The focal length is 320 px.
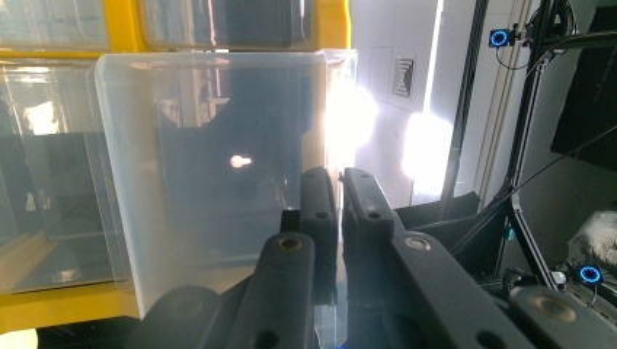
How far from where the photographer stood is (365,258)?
0.255 feet

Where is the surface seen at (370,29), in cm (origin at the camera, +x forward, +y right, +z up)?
(313.3, 62.2, 143.4)

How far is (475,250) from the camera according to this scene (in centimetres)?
135.9

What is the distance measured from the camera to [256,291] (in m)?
0.057

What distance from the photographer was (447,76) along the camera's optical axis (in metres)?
2.381

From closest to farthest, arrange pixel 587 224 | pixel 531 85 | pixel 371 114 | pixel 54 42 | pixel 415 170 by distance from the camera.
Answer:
pixel 54 42 < pixel 531 85 < pixel 587 224 < pixel 415 170 < pixel 371 114

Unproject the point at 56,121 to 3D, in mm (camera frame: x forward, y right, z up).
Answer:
(150, -120, 25)

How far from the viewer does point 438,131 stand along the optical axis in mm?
2464

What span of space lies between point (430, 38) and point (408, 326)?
285.1 cm

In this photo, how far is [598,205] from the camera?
2.047 m

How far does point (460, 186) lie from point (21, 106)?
7.438ft

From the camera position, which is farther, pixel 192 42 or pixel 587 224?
pixel 587 224

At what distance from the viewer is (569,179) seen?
82.88 inches

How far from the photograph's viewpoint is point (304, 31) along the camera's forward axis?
0.154 metres

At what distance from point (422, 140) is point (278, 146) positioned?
264.4 centimetres

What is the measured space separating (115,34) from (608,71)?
2.550 meters

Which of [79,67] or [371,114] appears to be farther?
[371,114]
